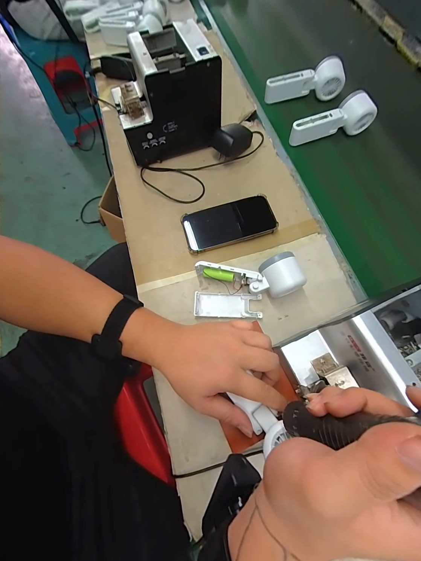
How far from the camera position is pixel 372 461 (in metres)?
0.095

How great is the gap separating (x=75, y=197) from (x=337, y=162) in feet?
4.939

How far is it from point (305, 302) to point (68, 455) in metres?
0.424

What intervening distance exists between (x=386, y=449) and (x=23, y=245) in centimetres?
36.2

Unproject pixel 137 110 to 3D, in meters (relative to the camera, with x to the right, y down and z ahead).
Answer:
(-0.131, -0.304, 0.411)

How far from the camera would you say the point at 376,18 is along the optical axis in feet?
2.246

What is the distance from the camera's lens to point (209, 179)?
1.509 ft

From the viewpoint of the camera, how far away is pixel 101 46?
28.41 inches

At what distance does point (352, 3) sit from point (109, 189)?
39.40 inches

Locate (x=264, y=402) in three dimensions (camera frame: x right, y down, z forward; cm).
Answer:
(5.8, 13.1, 24.6)

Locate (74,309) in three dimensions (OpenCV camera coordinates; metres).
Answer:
(-0.150, 0.032, 0.254)

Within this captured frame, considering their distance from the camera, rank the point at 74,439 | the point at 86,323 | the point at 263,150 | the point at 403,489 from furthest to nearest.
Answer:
the point at 263,150, the point at 74,439, the point at 86,323, the point at 403,489

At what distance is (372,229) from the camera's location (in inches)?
25.47

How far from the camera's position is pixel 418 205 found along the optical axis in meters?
0.590

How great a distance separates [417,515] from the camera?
0.109 meters

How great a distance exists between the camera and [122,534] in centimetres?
32.1

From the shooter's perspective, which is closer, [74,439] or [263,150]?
[74,439]

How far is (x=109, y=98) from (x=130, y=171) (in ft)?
0.792

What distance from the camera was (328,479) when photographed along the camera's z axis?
0.347 feet

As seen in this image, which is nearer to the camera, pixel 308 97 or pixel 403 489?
pixel 403 489

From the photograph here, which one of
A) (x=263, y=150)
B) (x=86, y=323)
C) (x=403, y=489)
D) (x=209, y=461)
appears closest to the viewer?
(x=403, y=489)

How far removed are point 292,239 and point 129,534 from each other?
20.12 inches

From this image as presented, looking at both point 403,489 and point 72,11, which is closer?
point 403,489
